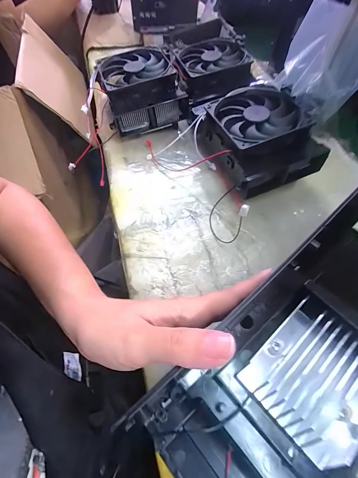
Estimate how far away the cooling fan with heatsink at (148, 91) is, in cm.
47.4
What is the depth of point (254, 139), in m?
0.353
